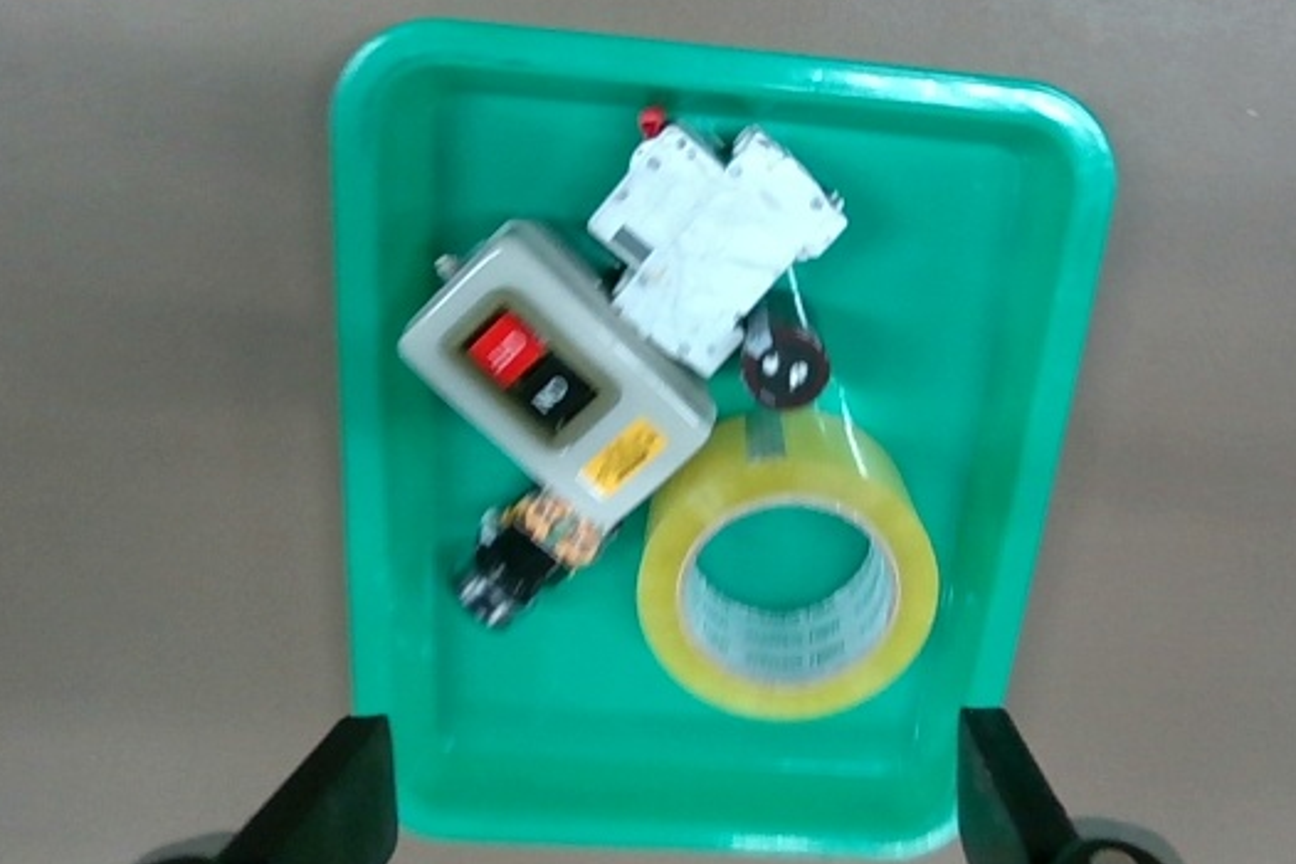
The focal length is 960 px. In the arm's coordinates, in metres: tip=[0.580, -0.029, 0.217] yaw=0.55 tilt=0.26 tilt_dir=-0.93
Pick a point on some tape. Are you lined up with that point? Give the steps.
Tape: pixel (773, 665)
Spot straight below the gripper: (696, 371)
Error right in the image ≈ 0.025 m
Error up in the image ≈ -0.123 m
Image right, in the arm's axes = (cos(yaw), sin(yaw)) = (cos(0.55), sin(0.55)) = (0.853, 0.523)
Image up, in the arm's axes = (-sin(yaw), cos(yaw)) = (-0.523, 0.853)
Move = error right × image right + error up × image up = 0.025 × (0.853, 0.523) + (-0.123) × (-0.523, 0.853) = (0.086, -0.092) m
Target = tip + move = (0.580, -0.029) + (0.086, -0.092) = (0.666, -0.121) m
Distance to move = √(0.086² + (-0.092)²) = 0.126 m
Lined up (within 0.02 m)? 0.126 ≥ 0.02, so no
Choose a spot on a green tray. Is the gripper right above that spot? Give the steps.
Green tray: pixel (544, 729)
Spot straight below the gripper: (696, 371)
Error right in the image ≈ -0.075 m
Error up in the image ≈ -0.180 m
Image right, in the arm's axes = (cos(yaw), sin(yaw)) = (cos(0.55), sin(0.55)) = (0.853, 0.523)
Image up, in the arm's axes = (-sin(yaw), cos(yaw)) = (-0.523, 0.853)
Move = error right × image right + error up × image up = -0.075 × (0.853, 0.523) + (-0.180) × (-0.523, 0.853) = (0.030, -0.193) m
Target = tip + move = (0.580, -0.029) + (0.030, -0.193) = (0.610, -0.222) m
Distance to move = √(0.030² + (-0.193)²) = 0.195 m
Lined up (within 0.02 m)? 0.195 ≥ 0.02, so no
